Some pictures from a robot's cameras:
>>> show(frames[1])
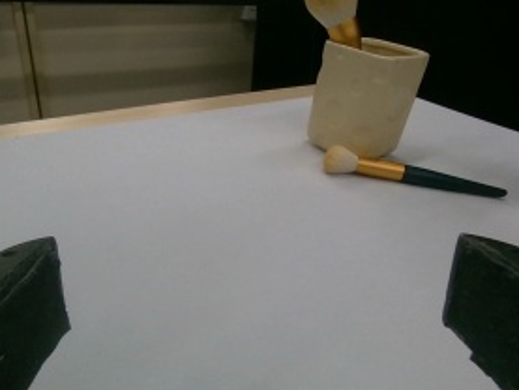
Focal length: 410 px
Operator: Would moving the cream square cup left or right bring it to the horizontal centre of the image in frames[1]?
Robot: left
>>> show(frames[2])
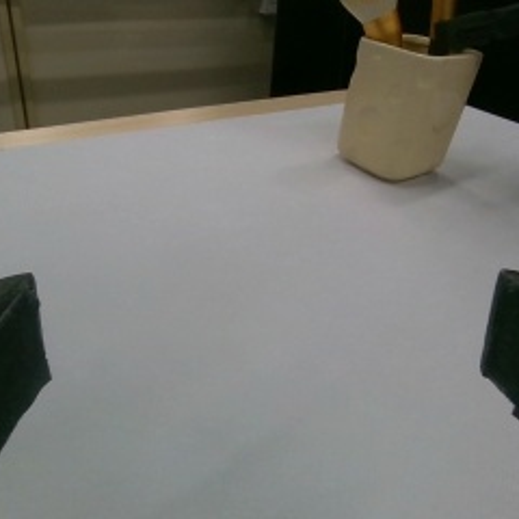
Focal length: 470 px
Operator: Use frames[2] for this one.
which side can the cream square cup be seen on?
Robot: right
